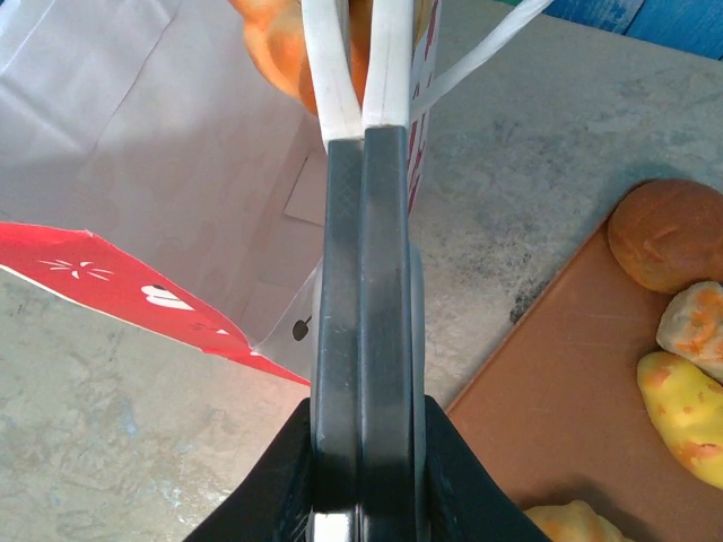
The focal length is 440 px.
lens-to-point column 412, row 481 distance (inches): 2.8
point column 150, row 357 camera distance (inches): 14.7
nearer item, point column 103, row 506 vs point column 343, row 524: point column 343, row 524
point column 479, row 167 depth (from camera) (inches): 16.1
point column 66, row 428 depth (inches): 14.2
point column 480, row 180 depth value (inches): 16.0
